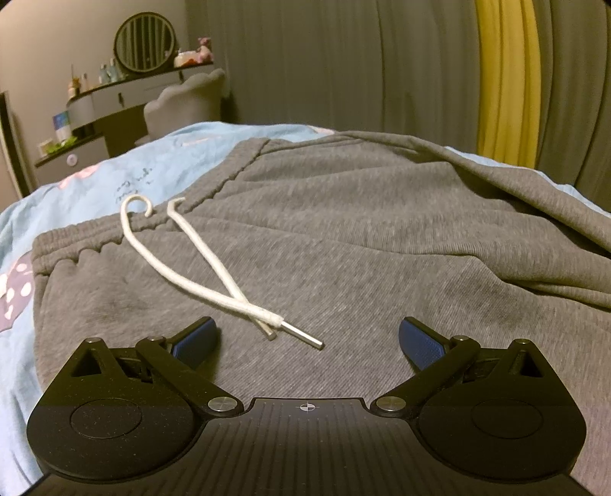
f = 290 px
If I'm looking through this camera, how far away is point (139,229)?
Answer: Close to 20.0 cm.
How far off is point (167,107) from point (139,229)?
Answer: approx 116.8 cm
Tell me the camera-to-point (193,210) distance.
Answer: It's 22.8 cm away.
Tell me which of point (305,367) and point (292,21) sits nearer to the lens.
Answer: That would be point (305,367).
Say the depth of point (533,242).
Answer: Looks like 14.2 cm.
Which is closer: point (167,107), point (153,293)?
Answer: Should be point (153,293).
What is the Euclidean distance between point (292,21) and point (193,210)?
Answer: Around 124.4 cm.
